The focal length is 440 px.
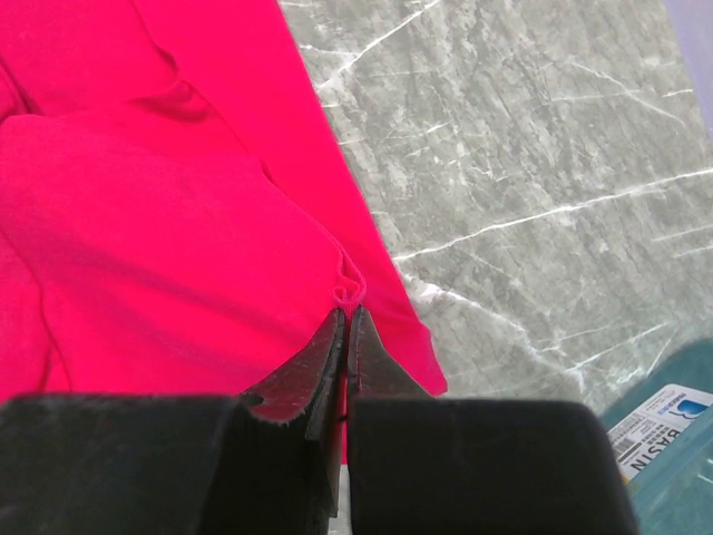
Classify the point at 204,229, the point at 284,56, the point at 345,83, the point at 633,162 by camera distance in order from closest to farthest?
the point at 204,229
the point at 284,56
the point at 345,83
the point at 633,162

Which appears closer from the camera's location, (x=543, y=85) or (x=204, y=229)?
(x=204, y=229)

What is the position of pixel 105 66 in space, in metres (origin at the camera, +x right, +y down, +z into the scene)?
(-0.136, -0.104, 0.226)

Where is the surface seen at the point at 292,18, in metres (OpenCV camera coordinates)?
(-0.043, -0.145, 0.256)

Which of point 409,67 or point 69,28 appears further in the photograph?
point 409,67

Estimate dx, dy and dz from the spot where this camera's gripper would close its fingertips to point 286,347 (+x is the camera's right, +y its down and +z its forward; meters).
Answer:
(-0.035, 0.023, 0.075)

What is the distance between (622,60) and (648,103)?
3.9cm

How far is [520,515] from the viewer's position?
2.8cm

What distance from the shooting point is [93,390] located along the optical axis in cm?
22.9

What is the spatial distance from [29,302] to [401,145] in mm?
228

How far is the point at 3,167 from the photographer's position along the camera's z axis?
217mm

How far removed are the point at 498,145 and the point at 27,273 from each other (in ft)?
0.95

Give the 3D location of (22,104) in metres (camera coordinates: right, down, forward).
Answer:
(-0.174, -0.082, 0.220)

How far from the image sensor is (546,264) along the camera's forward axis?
314 mm

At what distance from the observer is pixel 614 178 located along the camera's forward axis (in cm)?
32.6

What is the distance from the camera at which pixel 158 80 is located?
0.23 meters

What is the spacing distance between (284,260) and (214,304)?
4.4cm

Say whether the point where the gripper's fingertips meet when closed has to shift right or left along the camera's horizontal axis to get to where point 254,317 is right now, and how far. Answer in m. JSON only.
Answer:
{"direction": "left", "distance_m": 0.051}

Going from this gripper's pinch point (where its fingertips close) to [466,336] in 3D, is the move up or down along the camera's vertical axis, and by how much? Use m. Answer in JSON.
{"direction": "down", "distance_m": 0.030}

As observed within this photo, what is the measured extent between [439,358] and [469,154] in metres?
0.14

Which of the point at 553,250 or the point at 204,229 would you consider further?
the point at 553,250

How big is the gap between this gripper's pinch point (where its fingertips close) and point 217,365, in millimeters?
115

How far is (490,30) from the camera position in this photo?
0.955 feet

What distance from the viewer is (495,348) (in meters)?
0.31

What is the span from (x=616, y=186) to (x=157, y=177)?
314mm

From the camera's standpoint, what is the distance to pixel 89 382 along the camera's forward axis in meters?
0.23

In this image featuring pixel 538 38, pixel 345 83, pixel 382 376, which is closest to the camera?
pixel 382 376
